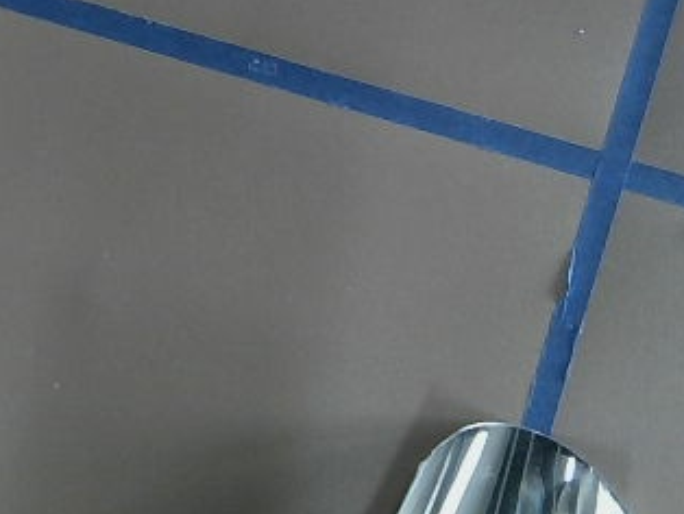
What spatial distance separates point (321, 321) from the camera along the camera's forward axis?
13.42 inches

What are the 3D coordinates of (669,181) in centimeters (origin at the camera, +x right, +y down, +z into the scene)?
(10.9, -2.5, 33.3)

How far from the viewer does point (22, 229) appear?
34.2 cm

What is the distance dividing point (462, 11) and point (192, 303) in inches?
5.26

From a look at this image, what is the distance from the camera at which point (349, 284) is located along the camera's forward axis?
34.0 centimetres

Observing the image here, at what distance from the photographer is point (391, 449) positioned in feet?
1.127

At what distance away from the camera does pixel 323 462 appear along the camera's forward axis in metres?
0.345

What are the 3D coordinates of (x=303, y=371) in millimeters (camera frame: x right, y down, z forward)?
(-13, 38, 342)

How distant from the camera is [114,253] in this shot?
341 mm

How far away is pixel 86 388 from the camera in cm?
34.5

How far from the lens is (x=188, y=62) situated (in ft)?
1.101

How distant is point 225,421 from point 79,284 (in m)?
0.067

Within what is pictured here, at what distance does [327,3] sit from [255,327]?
11.2 centimetres

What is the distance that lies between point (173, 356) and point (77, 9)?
0.121m

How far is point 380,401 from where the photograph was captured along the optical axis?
34.2 cm

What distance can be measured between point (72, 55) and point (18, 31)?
20 mm

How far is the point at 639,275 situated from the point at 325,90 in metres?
0.121

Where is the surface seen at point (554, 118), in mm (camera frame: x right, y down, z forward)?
(71, -46, 333)
